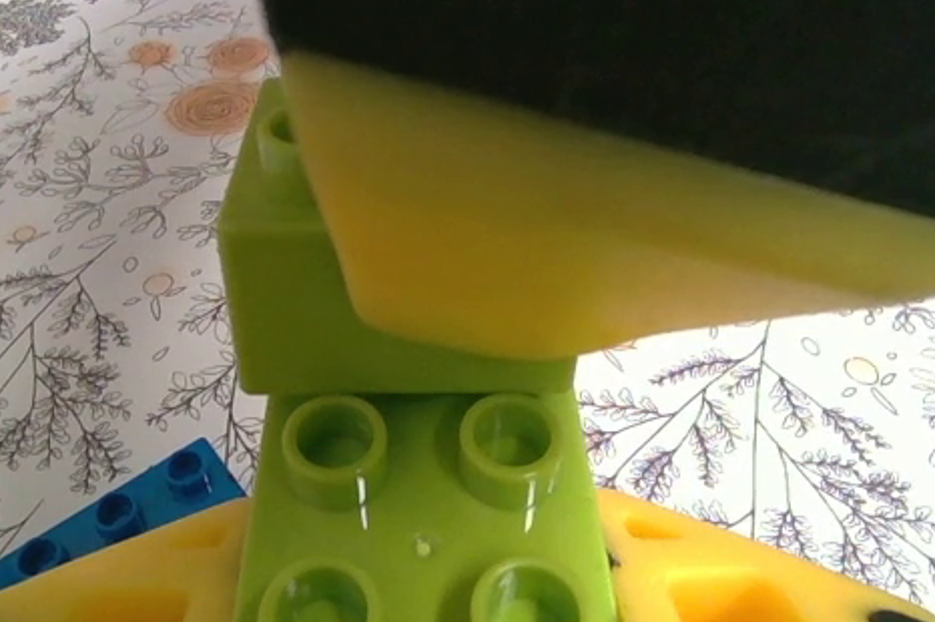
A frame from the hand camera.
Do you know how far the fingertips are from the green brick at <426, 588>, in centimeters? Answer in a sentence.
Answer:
The gap from the gripper tips to the green brick at <426, 588> is around 3.2 centimeters.
